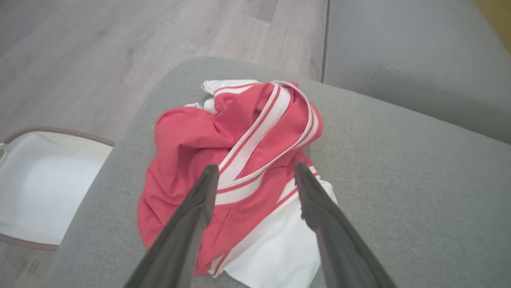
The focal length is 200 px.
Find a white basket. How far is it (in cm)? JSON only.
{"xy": [40, 180], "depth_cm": 42.7}
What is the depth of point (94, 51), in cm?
72.6
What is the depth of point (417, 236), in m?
0.220
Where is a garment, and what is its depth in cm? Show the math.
Location: (239, 152)
Edge pixels: (223, 272), (263, 83)
Span in pixels = √((263 − 223)² + (272 − 83)²) = 193 px
Physical span ≈ 19.2 cm
Distance from the camera = focal length × physical span ÷ span in pixels = 200 × 19.2 ÷ 193 = 19.9 cm
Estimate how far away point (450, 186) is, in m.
0.259
